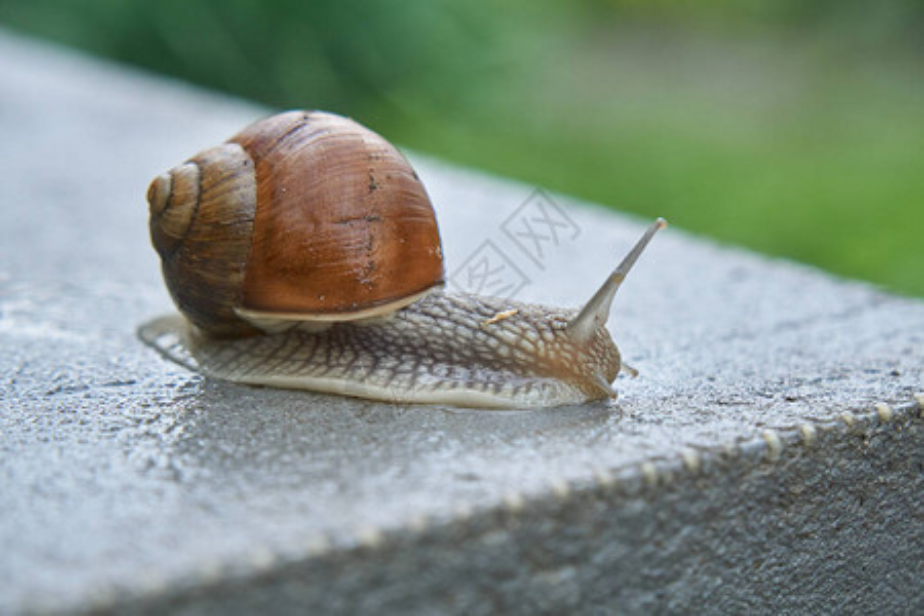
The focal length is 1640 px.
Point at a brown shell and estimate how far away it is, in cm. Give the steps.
Location: (294, 226)
Opposite edges: (152, 235), (434, 218)
Size in the image = √((434 - 152)² + (235 - 218)²) = 283 px
Actual size ≈ 3.6 cm
Depth = focal length × actual size / size in the image = 1640 × 3.6 / 283 = 20.9 cm
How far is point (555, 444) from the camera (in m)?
0.189
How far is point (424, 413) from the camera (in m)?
0.199
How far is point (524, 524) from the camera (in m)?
0.175
